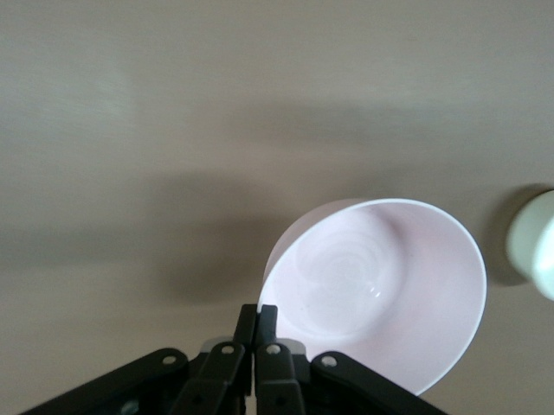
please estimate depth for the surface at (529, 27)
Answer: 29.3 centimetres.
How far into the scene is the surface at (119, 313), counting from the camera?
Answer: That's 29.1 centimetres.
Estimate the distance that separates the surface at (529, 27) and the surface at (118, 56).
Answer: About 34.4 centimetres, straight-line.
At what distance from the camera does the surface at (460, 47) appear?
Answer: 28.6 centimetres or so.
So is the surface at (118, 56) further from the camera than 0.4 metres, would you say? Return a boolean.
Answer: false
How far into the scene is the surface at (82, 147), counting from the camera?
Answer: Around 25.2 centimetres.
